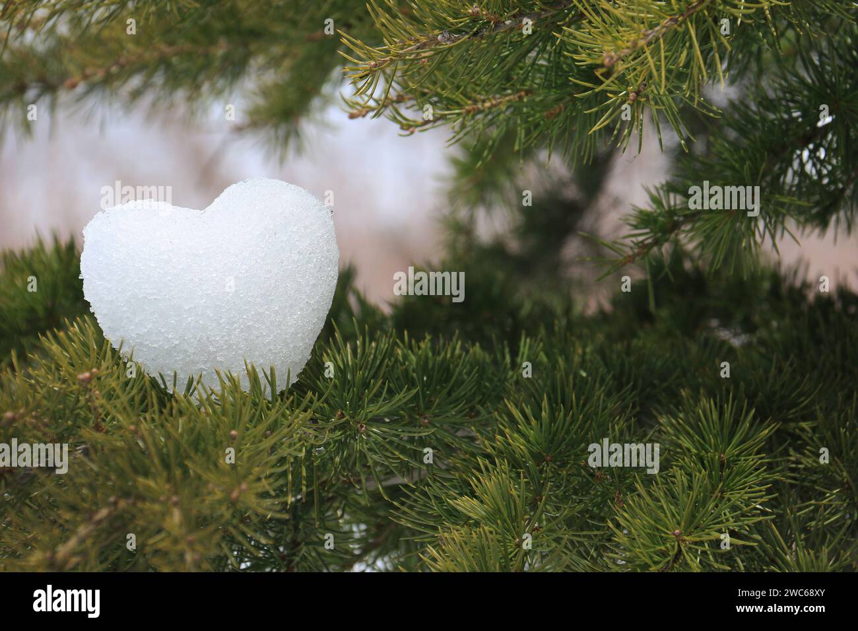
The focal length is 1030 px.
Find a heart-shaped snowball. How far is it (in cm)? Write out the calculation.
Location: (214, 282)
Edge pixels: (83, 292), (335, 271)
Span in pixels = sqrt((335 - 83)^2 + (292 - 271)^2) = 253 px
Real span: about 10.0 cm
Depth = focal length * real span / span in pixels = 1030 * 10.0 / 253 = 40.7 cm
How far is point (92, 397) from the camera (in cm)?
39.0
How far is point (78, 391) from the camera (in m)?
0.390
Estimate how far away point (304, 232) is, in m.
0.416
